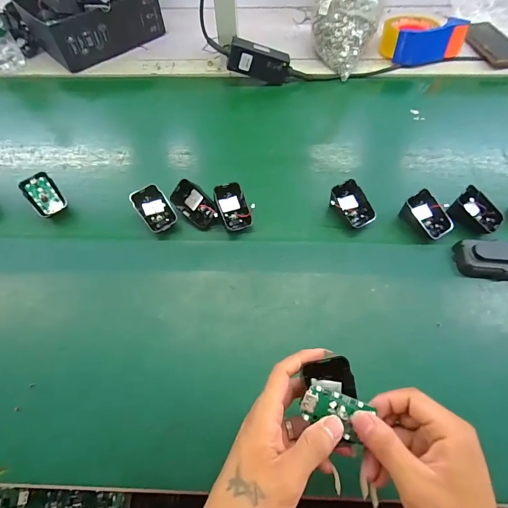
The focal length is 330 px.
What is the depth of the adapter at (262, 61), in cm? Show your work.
Edge pixels: (229, 53), (289, 73)
True size: about 12.2 cm
Size in the image = sqrt((289 - 229)^2 + (73 - 53)^2) = 63 px
Distance from the camera = focal length * true size / size in the image = 330 * 12.2 / 63 = 63.9 cm
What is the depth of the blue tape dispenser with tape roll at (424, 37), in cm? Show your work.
Edge pixels: (381, 37), (464, 42)
True size: about 16.9 cm
Size in the image = sqrt((464 - 381)^2 + (42 - 37)^2) = 83 px
Distance from the camera = focal length * true size / size in the image = 330 * 16.9 / 83 = 67.2 cm
